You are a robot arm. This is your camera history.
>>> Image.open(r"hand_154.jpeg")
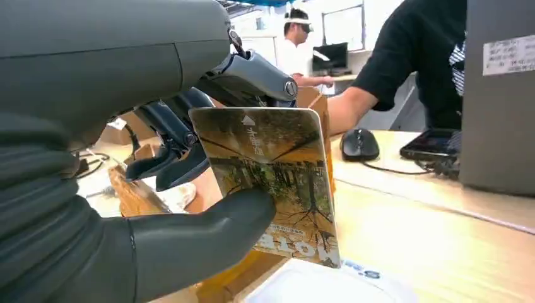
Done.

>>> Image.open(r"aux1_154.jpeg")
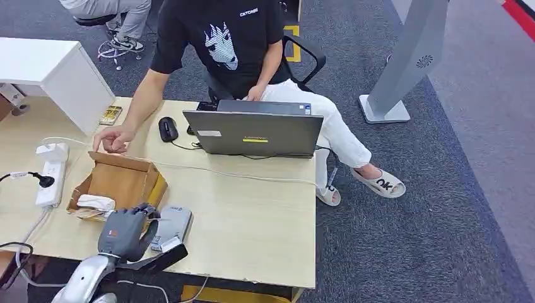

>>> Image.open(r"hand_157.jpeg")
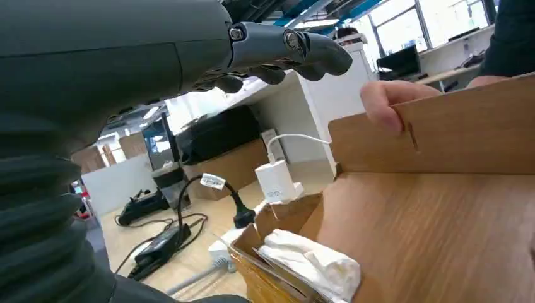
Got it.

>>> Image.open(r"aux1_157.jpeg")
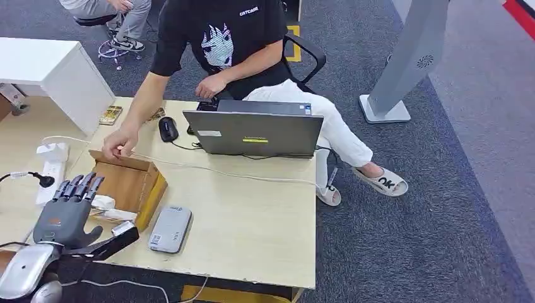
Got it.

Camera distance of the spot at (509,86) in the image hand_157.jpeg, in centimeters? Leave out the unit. 15.7
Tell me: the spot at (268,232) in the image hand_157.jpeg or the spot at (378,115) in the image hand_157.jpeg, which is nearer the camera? spot at (378,115) in the image hand_157.jpeg
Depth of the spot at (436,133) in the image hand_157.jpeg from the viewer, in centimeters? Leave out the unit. 20.6
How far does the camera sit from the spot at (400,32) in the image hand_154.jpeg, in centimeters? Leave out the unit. 52.3
